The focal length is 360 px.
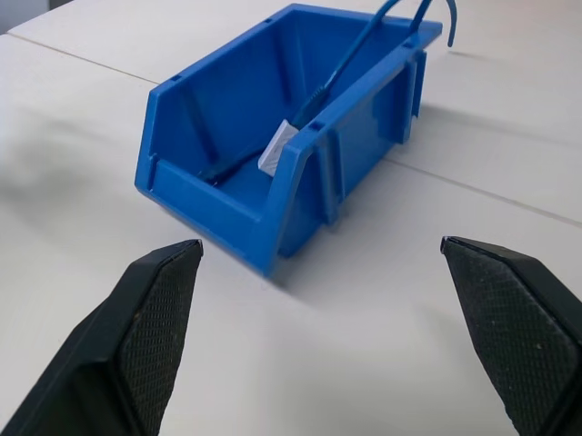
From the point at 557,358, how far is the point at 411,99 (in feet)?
0.670

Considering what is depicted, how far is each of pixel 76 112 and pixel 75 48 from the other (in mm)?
203

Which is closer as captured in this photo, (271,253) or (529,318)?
(529,318)

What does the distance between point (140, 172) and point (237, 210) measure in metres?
0.088

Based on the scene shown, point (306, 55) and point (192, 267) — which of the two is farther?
point (306, 55)

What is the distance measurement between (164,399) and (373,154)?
8.33 inches

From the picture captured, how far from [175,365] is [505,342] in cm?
7.1

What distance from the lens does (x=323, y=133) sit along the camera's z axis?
17.5cm

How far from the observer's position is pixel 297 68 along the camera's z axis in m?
0.294

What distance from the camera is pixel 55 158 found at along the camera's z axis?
1.133 feet

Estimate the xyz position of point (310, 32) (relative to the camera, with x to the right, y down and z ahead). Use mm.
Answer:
(19, -144, 274)

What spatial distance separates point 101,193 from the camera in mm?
299

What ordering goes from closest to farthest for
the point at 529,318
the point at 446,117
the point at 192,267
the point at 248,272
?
the point at 529,318 < the point at 192,267 < the point at 248,272 < the point at 446,117

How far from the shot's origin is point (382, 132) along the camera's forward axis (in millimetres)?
244

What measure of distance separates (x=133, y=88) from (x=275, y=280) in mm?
326

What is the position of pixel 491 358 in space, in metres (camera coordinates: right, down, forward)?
(0.046, 0.031, 0.079)

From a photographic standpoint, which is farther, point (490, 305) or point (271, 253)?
point (271, 253)

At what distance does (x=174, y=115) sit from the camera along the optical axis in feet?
0.764

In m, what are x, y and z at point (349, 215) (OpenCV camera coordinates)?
(0.042, -0.002, 0.237)

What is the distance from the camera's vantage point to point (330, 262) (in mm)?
217

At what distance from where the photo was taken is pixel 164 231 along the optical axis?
25.9cm

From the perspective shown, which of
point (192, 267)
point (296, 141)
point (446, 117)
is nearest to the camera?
point (192, 267)

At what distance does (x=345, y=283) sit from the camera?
0.679 feet
